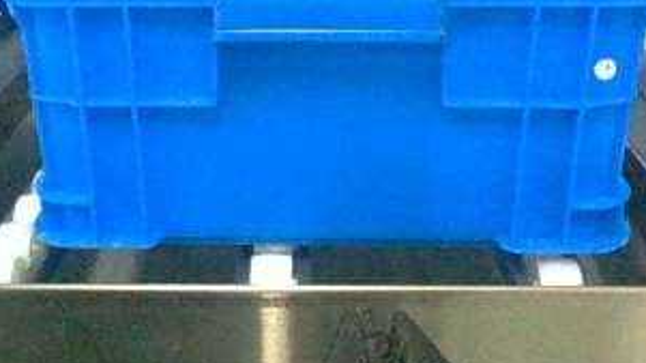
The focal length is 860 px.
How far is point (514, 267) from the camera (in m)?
0.451
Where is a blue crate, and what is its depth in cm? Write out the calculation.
Location: (380, 48)
Edge pixels: (27, 47), (641, 55)
Size in the image = √((641 - 27)² + (55 - 47)²) = 614 px
Physical size ≈ 29.3 cm
Distance = focal length × physical size / size in the image = 860 × 29.3 / 614 = 41.0 cm
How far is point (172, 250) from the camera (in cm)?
46.4
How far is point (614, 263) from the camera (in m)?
0.467
